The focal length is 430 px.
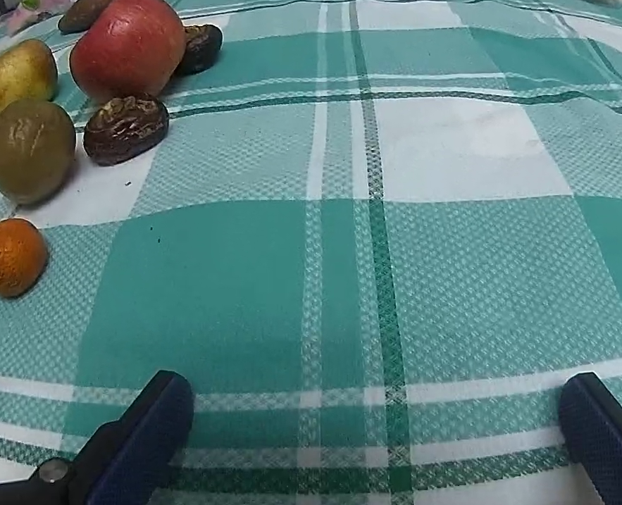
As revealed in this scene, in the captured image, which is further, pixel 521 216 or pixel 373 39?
pixel 373 39

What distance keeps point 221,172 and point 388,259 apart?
82 mm

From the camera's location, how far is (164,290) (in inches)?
5.48

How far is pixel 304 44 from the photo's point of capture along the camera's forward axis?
26.0 cm

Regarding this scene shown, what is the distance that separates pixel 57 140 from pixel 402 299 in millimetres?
162

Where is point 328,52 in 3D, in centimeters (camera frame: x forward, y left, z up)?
(24.8, -0.8, 12.3)

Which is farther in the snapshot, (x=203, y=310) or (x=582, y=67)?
(x=582, y=67)

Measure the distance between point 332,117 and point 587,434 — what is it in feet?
0.547

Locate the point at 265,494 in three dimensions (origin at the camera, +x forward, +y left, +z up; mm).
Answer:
(94, 13, -59)

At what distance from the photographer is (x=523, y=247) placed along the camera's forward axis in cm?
13.5

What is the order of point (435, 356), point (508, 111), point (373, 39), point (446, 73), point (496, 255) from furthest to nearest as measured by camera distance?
point (373, 39) > point (446, 73) > point (508, 111) > point (496, 255) > point (435, 356)

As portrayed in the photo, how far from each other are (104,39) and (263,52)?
0.107m

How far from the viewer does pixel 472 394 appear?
10.5 cm

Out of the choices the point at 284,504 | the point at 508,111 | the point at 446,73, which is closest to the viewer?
the point at 284,504

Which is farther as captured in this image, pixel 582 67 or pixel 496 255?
pixel 582 67

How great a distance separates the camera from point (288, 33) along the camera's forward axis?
10.85 inches

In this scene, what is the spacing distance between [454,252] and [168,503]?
0.378ft

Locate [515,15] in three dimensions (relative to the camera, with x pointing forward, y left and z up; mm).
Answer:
(285, -160, 195)

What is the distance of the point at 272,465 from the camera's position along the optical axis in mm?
99

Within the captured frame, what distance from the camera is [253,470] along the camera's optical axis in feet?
0.324

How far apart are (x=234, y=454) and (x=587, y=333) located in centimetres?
10.8

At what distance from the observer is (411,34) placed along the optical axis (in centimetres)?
26.0

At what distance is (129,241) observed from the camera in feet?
0.510
